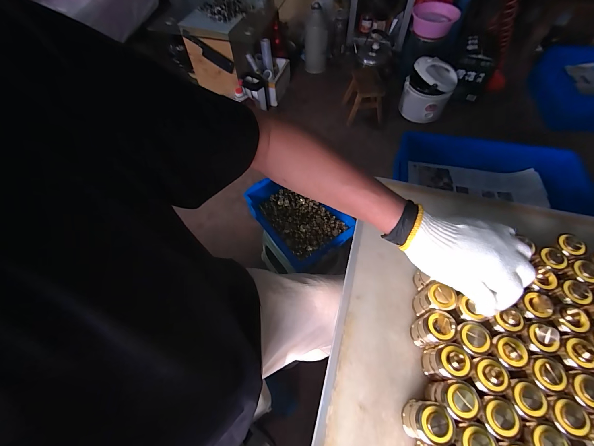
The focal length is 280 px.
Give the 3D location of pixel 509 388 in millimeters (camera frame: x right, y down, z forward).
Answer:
(240, 187, 312)

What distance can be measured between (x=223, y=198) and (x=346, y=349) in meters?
1.171

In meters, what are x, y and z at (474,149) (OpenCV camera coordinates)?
(0.555, -0.229, 0.866)

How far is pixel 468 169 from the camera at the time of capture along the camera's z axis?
91.8 cm

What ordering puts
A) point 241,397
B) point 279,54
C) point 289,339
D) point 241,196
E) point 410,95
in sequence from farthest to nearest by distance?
1. point 279,54
2. point 410,95
3. point 241,196
4. point 289,339
5. point 241,397

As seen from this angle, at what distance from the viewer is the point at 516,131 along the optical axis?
5.678ft

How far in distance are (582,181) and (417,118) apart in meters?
1.050

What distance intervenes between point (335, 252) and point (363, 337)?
0.634m

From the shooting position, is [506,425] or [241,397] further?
[241,397]

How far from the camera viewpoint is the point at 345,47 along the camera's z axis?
6.900 feet

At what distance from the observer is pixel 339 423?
0.347 metres

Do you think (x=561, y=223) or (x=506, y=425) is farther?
(x=561, y=223)

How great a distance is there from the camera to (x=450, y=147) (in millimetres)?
883

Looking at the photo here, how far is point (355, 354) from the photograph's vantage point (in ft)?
1.264

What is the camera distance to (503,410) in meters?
0.296

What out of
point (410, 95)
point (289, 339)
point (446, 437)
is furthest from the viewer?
point (410, 95)

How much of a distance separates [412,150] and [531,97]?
4.355ft

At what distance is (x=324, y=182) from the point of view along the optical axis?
1.158 feet

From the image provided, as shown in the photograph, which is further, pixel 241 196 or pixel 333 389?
pixel 241 196

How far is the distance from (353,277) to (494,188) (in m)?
0.718

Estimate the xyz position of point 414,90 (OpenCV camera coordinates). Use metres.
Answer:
(0.684, -0.769, 1.612)

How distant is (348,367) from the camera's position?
37.8 cm

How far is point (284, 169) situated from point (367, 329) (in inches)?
10.07
